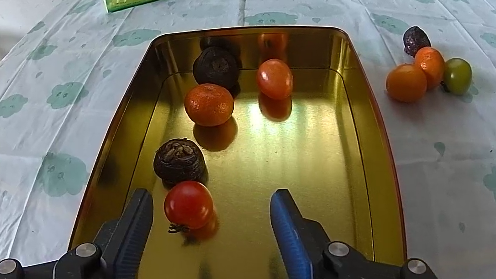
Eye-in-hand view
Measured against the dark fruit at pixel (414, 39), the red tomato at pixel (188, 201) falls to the left in the image.
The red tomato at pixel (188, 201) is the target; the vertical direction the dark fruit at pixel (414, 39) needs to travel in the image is down.
